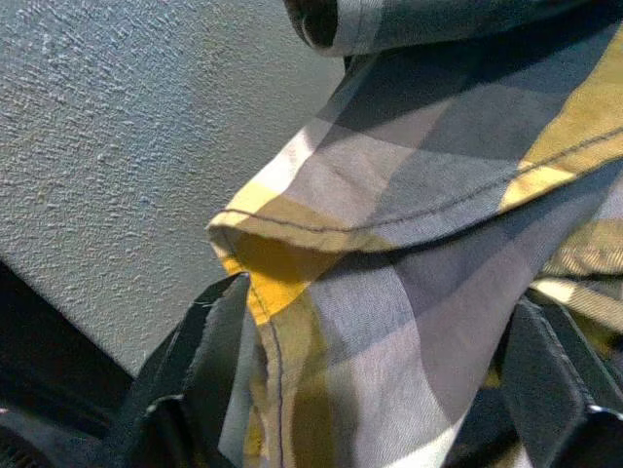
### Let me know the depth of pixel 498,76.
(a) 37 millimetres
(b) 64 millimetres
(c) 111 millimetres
c

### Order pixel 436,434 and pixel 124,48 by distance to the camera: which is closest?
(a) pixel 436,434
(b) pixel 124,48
a

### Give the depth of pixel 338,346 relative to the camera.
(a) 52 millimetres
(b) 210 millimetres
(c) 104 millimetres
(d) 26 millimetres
c

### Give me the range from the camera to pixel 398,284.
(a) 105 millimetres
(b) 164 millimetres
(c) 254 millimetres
a

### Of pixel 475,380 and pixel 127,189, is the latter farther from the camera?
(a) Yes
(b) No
a

